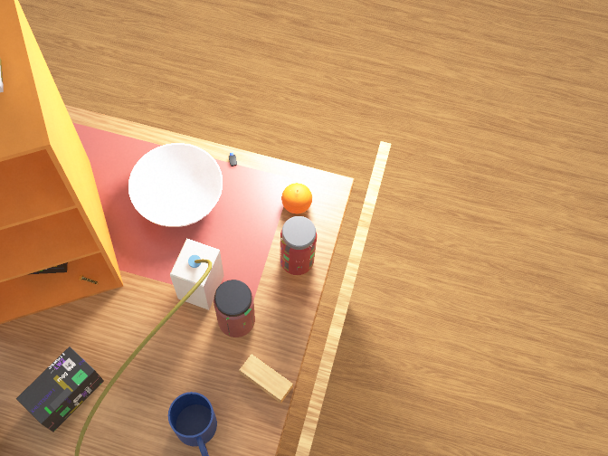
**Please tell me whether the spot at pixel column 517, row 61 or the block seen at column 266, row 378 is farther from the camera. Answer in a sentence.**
Of the spot at pixel column 517, row 61 and the block seen at column 266, row 378, the one sitting further away is the spot at pixel column 517, row 61.

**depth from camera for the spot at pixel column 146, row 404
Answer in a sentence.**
Looking through the camera, the spot at pixel column 146, row 404 is about 4.4 feet away.

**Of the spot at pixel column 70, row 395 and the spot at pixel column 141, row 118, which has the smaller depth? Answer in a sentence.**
Between the spot at pixel column 70, row 395 and the spot at pixel column 141, row 118, the one more in the foreground is the spot at pixel column 70, row 395.

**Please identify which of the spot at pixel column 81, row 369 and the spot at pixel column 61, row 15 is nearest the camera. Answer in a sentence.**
Between the spot at pixel column 81, row 369 and the spot at pixel column 61, row 15, the one that comes first in depth is the spot at pixel column 81, row 369.

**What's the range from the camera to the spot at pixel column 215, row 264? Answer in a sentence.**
Along the camera's viewing axis, the spot at pixel column 215, row 264 is 4.4 feet out.

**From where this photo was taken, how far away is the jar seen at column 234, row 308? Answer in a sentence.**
The range from the camera to the jar seen at column 234, row 308 is 4.2 feet.

